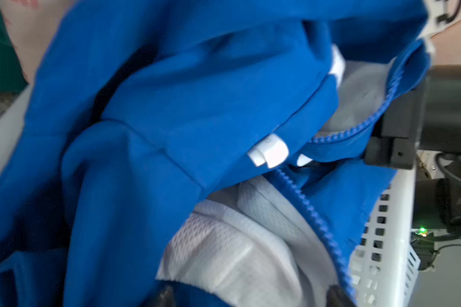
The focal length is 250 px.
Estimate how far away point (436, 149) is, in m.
0.178
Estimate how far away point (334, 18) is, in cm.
9.5
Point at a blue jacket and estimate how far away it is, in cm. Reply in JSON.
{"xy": [186, 65], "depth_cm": 8.9}
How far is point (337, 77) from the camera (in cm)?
10.7
